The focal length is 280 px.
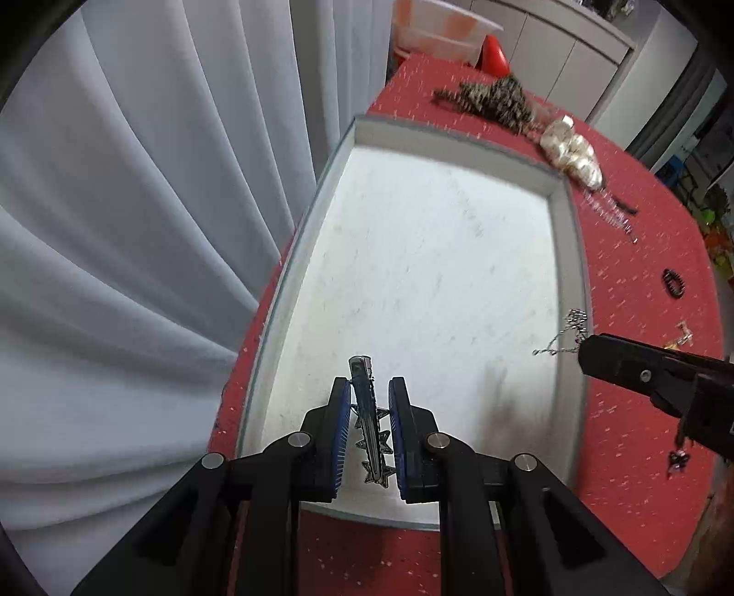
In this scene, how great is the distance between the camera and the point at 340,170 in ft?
0.703

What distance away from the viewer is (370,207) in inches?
8.32

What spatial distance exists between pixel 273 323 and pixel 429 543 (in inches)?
7.06

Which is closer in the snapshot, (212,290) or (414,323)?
(414,323)

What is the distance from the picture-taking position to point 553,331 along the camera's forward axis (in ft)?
0.615

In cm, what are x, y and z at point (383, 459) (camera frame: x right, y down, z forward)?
(0.6, 6.8, 11.9)

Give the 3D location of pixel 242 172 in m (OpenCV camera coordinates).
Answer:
(-0.178, -0.198, 0.335)

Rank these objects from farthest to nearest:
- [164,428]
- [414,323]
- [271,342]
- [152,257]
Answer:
1. [164,428]
2. [152,257]
3. [414,323]
4. [271,342]

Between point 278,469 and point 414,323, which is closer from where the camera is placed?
point 278,469

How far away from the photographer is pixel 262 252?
0.461 m

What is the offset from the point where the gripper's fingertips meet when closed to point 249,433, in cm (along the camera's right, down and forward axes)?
(-6.8, 3.4, 1.0)

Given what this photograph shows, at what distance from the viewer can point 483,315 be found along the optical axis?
18.8cm

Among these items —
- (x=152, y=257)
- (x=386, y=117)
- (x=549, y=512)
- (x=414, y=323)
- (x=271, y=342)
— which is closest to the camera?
(x=549, y=512)

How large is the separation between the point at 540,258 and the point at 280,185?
40.7 centimetres

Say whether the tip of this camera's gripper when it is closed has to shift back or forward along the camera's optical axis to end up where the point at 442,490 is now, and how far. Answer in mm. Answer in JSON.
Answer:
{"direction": "back", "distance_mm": 66}

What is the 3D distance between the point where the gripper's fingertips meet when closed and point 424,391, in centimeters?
5.6

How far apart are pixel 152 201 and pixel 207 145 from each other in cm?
8.9

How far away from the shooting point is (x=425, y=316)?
18.6 cm

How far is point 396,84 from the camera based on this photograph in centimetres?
28.5

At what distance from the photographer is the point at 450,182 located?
0.223 meters

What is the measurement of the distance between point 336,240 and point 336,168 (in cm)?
6.0

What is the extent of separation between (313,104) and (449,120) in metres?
0.392

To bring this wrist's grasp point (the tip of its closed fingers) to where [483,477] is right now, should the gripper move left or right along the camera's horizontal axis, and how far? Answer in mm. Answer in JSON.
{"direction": "right", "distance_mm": 33}

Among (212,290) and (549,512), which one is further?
(212,290)

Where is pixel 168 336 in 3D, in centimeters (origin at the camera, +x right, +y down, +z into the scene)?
(-26.6, 3.1, 30.6)

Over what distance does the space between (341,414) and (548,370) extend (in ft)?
0.546

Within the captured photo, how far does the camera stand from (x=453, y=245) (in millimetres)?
203
